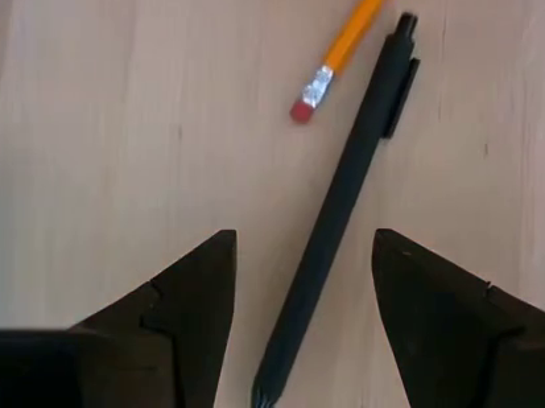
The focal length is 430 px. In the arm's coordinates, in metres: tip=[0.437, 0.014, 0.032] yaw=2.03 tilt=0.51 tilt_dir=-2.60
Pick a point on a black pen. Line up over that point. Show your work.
Black pen: at (342, 197)
Spot straight below the gripper: (304, 248)
Offset right in the image ~ 0.012 m
Offset up in the image ~ 0.016 m
Image right, in the arm's axes = (cos(yaw), sin(yaw)) = (cos(2.03), sin(2.03)) = (-0.443, 0.896)
Image up, in the arm's axes = (-sin(yaw), cos(yaw)) = (-0.896, -0.443)
Move = offset right * image right + offset up * image up = 0.012 * (-0.443, 0.896) + 0.016 * (-0.896, -0.443) = (-0.020, 0.004) m
New position = tip + move = (0.437, 0.014) + (-0.020, 0.004) = (0.417, 0.018) m
Distance to move = sqrt((-0.020)**2 + 0.004**2) = 0.02040 m
Lined up to begin with (within 0.02 m)? 0.02040 >= 0.02, so no
